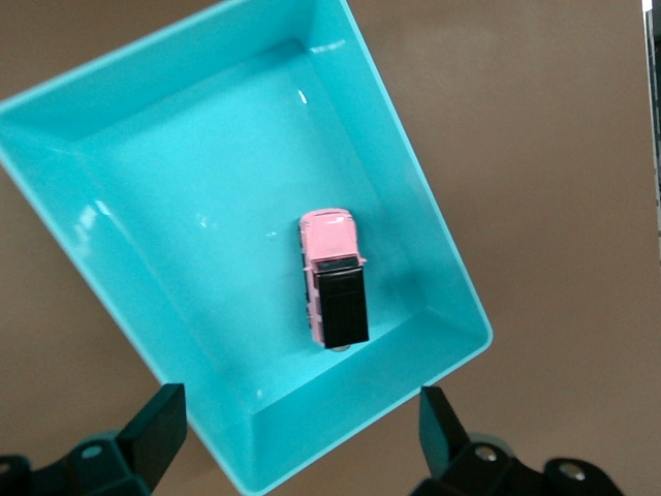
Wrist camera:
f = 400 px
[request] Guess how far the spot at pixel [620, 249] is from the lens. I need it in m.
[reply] 0.49 meters
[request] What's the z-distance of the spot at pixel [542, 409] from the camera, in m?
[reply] 0.49 meters
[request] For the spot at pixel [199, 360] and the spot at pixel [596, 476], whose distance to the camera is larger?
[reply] The spot at pixel [199, 360]
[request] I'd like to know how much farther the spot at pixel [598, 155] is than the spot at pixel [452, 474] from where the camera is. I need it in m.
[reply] 0.36 meters
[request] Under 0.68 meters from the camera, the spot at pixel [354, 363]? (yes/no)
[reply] Yes
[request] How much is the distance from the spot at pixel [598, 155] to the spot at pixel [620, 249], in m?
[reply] 0.12 meters
